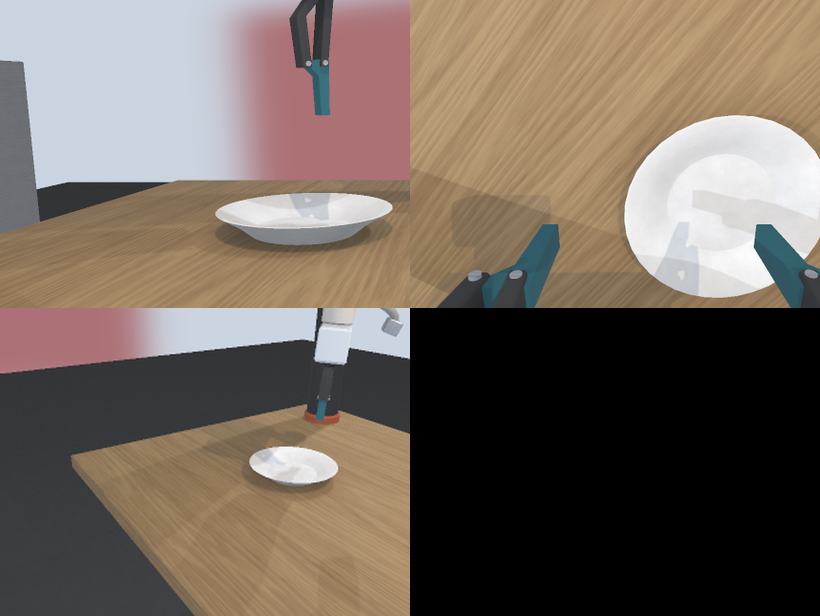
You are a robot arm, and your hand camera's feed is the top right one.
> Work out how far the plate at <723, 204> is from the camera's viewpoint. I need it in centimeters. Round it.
27
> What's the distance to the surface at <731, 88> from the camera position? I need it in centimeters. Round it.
25
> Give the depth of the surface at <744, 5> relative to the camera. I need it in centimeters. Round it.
23
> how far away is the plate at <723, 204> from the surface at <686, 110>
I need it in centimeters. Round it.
9
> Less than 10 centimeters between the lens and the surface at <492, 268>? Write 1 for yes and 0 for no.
0
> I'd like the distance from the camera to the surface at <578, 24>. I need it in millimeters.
238
